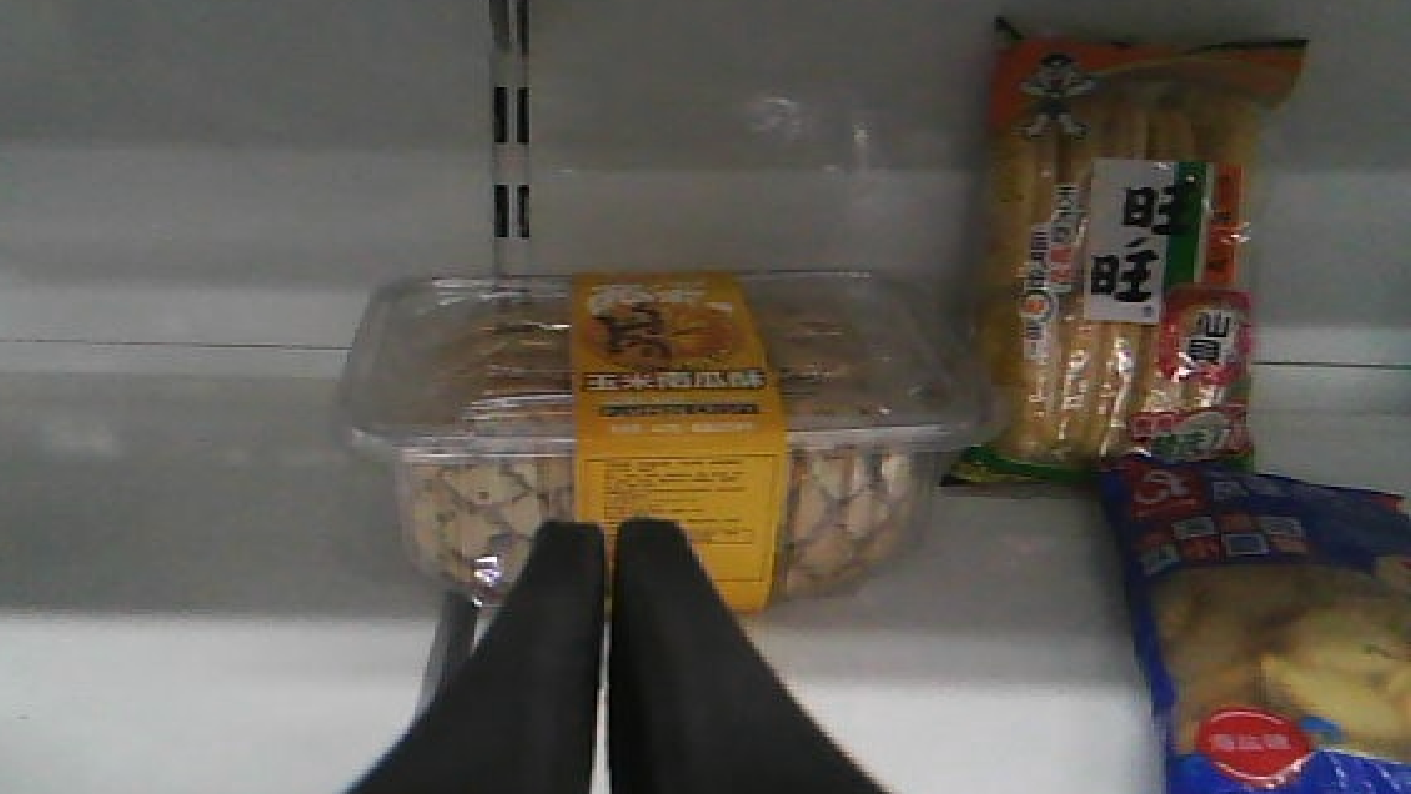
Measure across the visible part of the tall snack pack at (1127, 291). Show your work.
Actual size ≈ 18.3 cm
Endpoints: (1112, 458), (1150, 45)
Size in the image = √((1150 − 1112)² + (458 − 45)²) = 415 px
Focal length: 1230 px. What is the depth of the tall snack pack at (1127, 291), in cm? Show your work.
Depth = focal length × actual size / size in the image = 1230 × 18.3 / 415 = 54.2 cm
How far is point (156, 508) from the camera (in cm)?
54.9
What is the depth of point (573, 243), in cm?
63.0
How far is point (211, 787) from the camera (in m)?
0.399
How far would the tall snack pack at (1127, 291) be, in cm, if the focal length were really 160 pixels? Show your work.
Depth = focal length × actual size / size in the image = 160 × 18.3 / 415 = 7.1 cm
